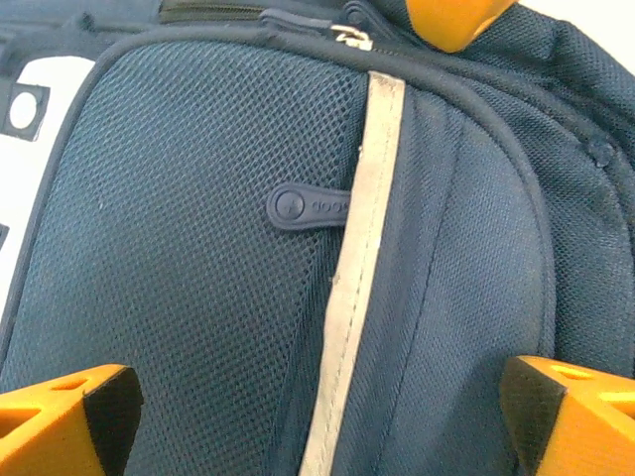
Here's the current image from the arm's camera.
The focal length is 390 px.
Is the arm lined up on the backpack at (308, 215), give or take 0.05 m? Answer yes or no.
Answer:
Yes.
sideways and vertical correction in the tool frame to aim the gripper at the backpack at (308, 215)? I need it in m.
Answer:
Aligning the claw with the backpack at (308, 215) in the gripper frame takes 0.004 m left and 0.034 m up.
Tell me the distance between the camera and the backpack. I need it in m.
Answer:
The distance from the camera to the backpack is 0.099 m.
